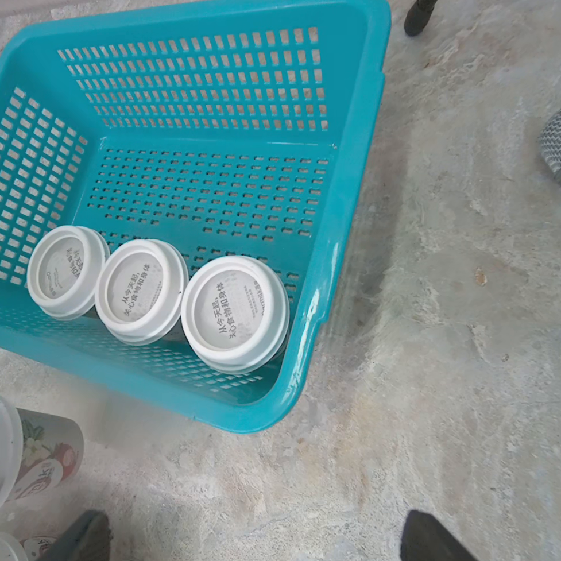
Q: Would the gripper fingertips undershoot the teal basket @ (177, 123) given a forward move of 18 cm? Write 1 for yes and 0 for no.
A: 1
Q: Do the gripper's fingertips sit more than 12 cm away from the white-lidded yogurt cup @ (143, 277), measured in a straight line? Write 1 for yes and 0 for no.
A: 1
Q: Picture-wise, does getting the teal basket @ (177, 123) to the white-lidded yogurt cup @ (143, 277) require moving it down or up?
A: down
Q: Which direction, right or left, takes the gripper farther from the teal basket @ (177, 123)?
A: right
